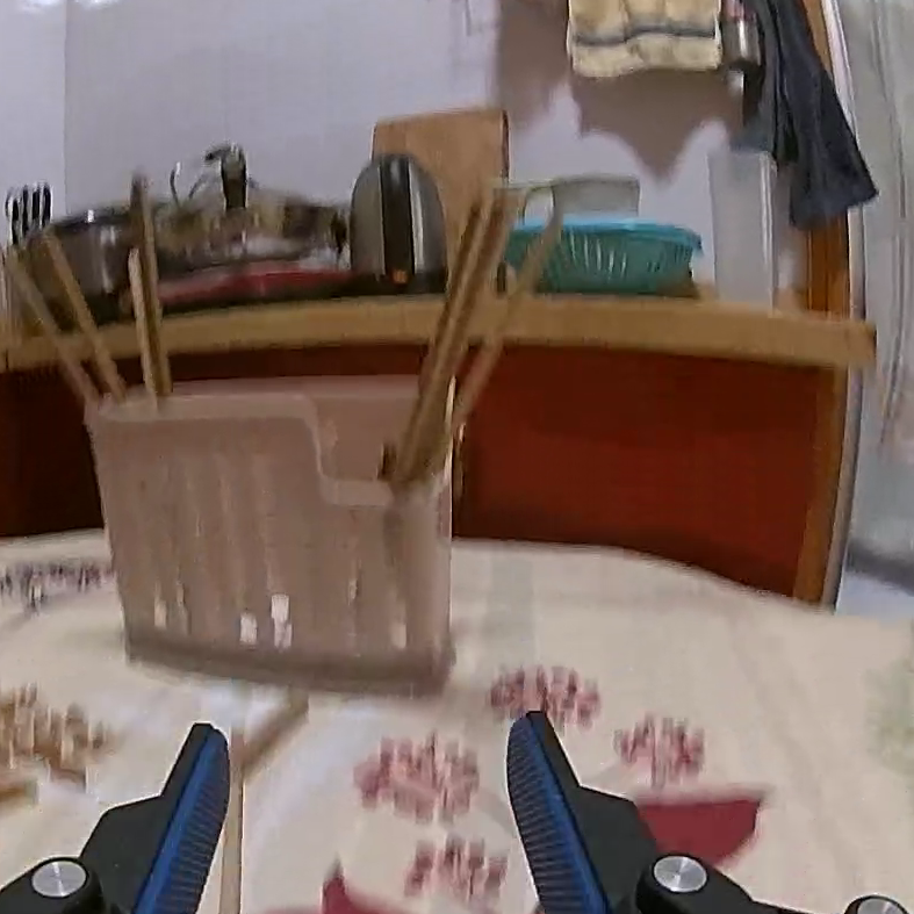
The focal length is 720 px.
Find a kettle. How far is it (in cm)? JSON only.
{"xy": [394, 195], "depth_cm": 89.2}
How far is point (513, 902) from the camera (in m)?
0.217
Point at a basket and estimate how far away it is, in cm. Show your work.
Position in the image: (265, 552)
Endpoints: (267, 383), (273, 682)
Size in pixels = sqrt((273 - 267)^2 + (682 - 383)^2) = 299 px
Real size: about 14.8 cm
Distance from the camera = focal length * real size / size in pixels = 720 * 14.8 / 299 = 35.6 cm
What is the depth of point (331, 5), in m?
1.089
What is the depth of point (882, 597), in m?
1.155
